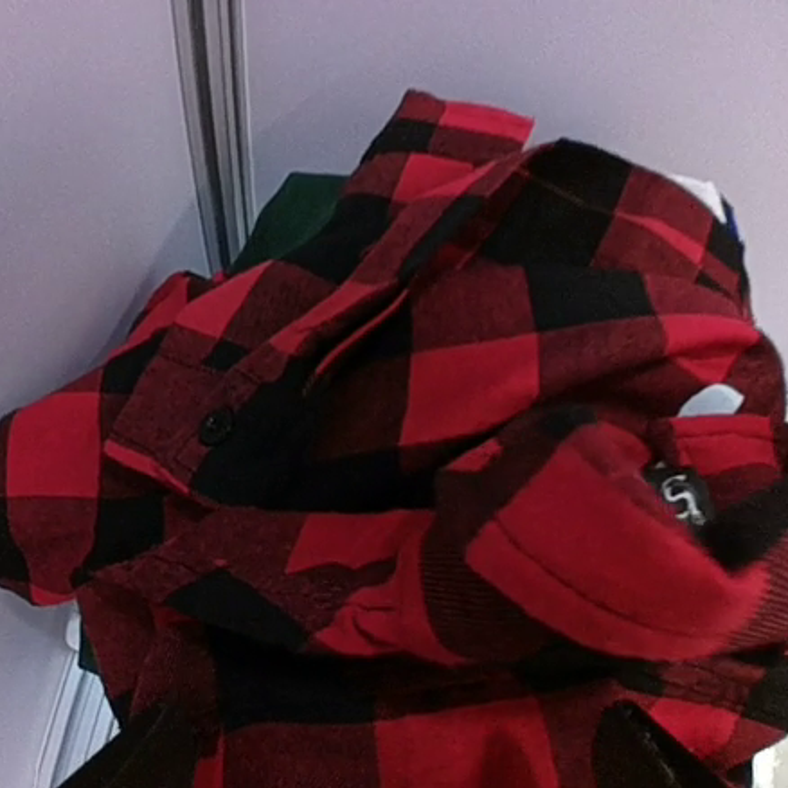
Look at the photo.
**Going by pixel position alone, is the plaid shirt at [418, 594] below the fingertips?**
no

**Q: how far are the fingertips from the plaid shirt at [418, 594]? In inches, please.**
1.0 inches

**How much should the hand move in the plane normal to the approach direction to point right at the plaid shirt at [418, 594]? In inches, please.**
0.2 inches to the right, then 0.9 inches up

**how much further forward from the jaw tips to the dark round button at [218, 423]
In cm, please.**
9.8 centimeters

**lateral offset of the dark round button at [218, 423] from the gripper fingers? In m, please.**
0.052 meters to the left

